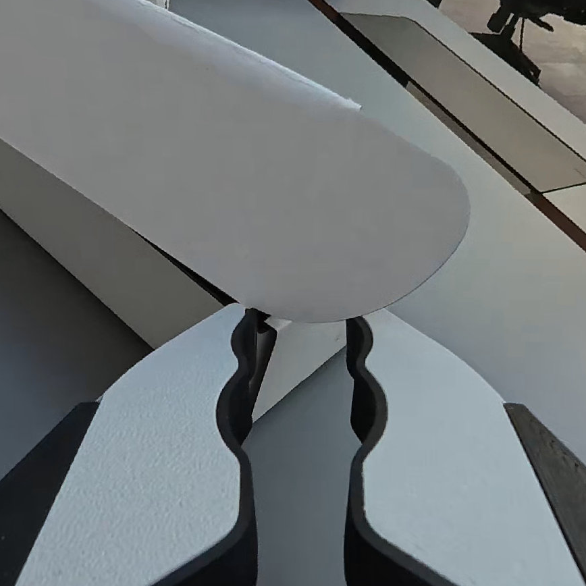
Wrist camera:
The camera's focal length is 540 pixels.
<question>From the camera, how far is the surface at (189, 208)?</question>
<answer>Approx. 126 mm</answer>
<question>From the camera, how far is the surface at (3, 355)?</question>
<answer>Approx. 186 mm</answer>
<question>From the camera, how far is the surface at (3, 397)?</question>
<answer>Approx. 175 mm</answer>
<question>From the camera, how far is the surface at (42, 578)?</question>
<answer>Approx. 63 mm</answer>
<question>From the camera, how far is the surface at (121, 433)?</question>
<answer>Approx. 86 mm</answer>
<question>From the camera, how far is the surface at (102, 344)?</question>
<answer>Approx. 200 mm</answer>
